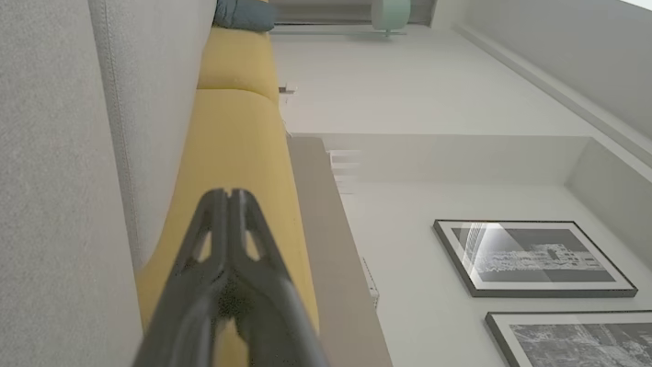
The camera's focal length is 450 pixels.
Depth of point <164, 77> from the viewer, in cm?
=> 74.0 centimetres
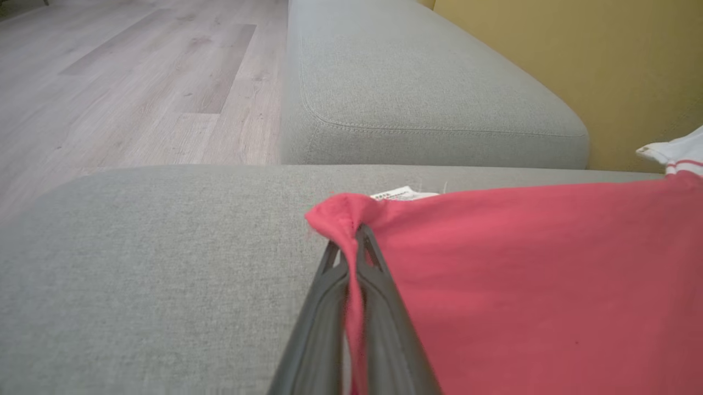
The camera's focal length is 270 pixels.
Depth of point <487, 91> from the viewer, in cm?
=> 45.8 centimetres
